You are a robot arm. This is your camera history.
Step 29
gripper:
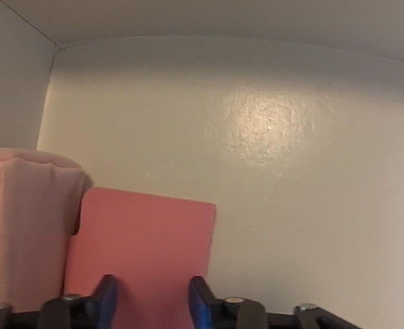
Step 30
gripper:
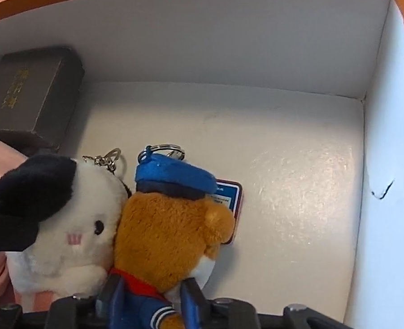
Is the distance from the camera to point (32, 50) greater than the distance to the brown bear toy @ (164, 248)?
yes

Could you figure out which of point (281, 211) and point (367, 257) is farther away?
That would be point (281, 211).

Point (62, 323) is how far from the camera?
Somewhere near 7.4 cm.

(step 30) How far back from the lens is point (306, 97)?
Depth: 21.4 cm.

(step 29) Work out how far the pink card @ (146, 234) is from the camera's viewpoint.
Maybe 15.5 cm.

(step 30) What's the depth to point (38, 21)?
Maybe 19.2 cm.

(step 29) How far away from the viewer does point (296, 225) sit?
Roughly 15.3 cm from the viewpoint.

